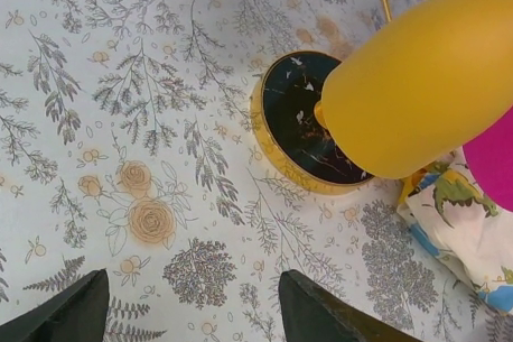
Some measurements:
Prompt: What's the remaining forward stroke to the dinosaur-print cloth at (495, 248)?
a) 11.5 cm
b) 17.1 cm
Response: b)

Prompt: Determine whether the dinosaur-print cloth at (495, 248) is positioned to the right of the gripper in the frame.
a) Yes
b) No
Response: a)

